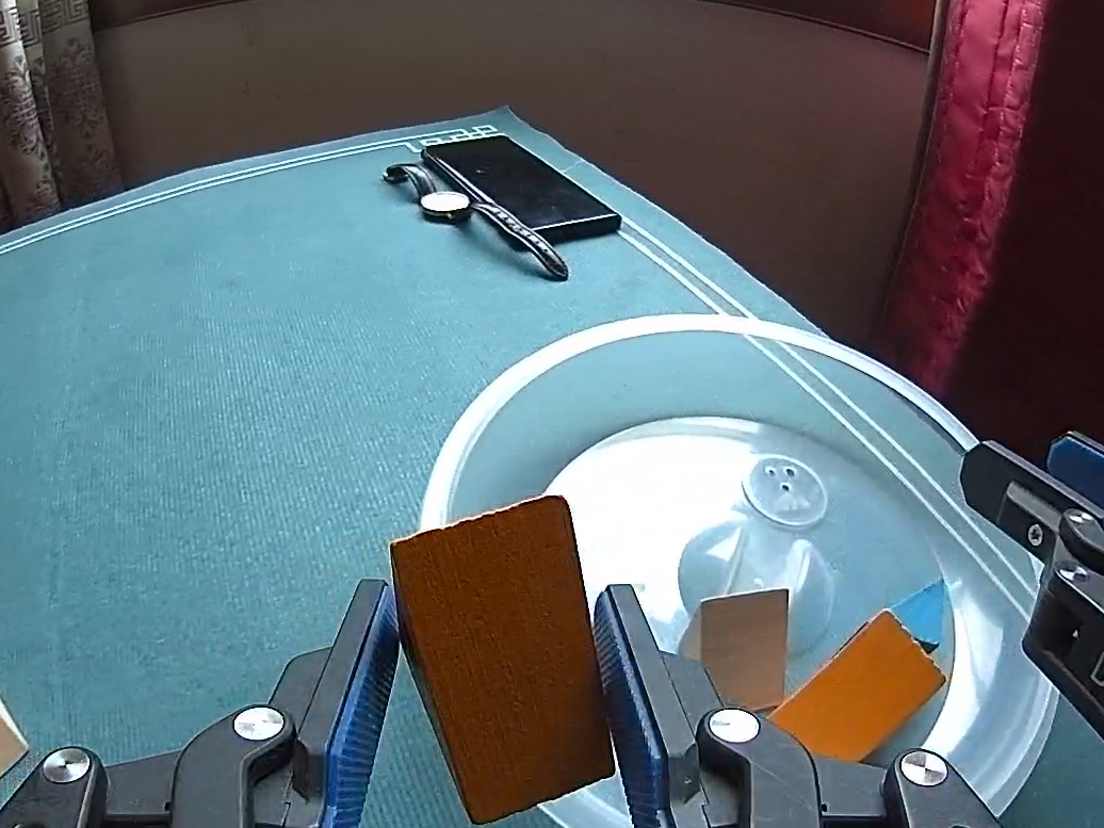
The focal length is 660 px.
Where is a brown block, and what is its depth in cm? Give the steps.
Position in the image: (499, 646)
Edges: (416, 678), (593, 644)
Size in pixels = √((593 - 416)² + (678 - 644)²) = 180 px
Real size ≈ 2.8 cm
Distance = focal length · real size / size in pixels = 660 · 2.8 / 180 = 10.3 cm
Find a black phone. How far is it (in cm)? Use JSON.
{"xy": [492, 169], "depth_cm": 43.3}
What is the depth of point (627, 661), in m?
0.092
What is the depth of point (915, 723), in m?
0.168
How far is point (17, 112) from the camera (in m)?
0.592
